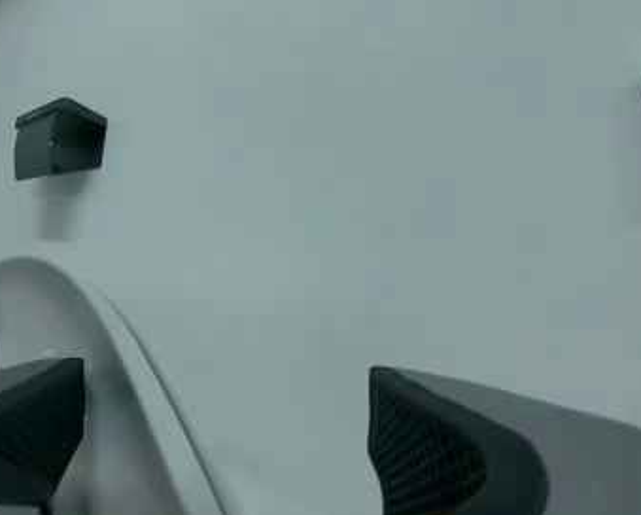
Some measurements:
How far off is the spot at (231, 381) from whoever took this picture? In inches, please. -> roughly 14.4 inches
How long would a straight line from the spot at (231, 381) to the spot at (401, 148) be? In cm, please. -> roughly 37.7 centimeters
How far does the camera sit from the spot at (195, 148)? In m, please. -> roughly 0.375 meters
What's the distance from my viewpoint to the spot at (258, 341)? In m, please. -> roughly 0.364 meters
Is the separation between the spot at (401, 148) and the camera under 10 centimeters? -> no
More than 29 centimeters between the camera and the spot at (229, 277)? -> yes
